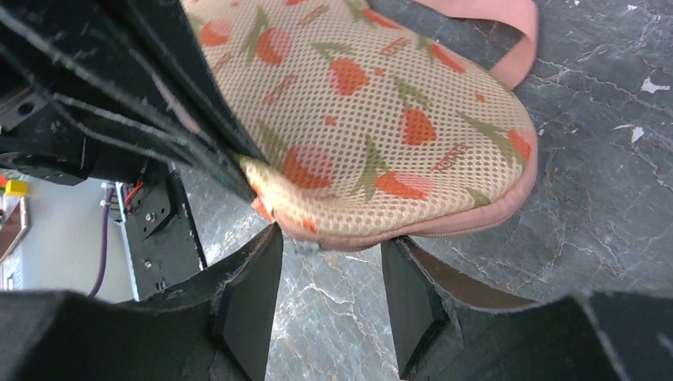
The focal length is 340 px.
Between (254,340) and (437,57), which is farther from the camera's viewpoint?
(437,57)

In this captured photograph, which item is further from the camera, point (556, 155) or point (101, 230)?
point (101, 230)

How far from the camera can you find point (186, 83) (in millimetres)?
113

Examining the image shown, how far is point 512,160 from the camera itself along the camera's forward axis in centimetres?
14.7

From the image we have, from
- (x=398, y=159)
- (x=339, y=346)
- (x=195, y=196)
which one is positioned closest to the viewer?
(x=398, y=159)

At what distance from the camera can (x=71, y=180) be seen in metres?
0.36

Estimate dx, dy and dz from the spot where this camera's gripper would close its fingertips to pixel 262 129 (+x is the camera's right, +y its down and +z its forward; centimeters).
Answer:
(-3.3, -4.6, 1.4)

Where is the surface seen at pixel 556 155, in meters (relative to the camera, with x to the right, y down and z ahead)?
(0.125, -0.020, 0.192)

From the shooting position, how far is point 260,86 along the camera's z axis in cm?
17.6

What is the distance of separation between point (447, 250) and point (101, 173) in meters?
0.38

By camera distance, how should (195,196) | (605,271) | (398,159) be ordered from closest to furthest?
1. (398,159)
2. (605,271)
3. (195,196)

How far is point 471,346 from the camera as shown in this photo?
5.3 cm

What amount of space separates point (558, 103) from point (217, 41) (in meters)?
0.20

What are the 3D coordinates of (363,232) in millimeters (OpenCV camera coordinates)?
(10, 14, 122)

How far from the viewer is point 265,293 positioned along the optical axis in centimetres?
10.8

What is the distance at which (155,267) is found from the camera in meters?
0.39

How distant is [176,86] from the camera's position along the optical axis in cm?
11.4

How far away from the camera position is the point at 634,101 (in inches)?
6.97

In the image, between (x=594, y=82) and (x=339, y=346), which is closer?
(x=594, y=82)

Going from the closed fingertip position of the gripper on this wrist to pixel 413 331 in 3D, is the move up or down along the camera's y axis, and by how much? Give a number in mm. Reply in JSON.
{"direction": "down", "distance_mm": 19}

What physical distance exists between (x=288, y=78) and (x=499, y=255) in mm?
156

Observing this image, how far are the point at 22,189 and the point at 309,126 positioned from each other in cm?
79.0

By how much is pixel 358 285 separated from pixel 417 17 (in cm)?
20.3

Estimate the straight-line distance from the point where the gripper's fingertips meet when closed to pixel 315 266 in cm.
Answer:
13.1

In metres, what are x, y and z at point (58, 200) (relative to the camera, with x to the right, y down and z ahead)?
(-0.474, 0.015, 0.583)

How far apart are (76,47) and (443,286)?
0.11 meters

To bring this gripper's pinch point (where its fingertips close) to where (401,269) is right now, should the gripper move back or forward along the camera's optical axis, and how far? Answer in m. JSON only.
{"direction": "back", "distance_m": 0.049}
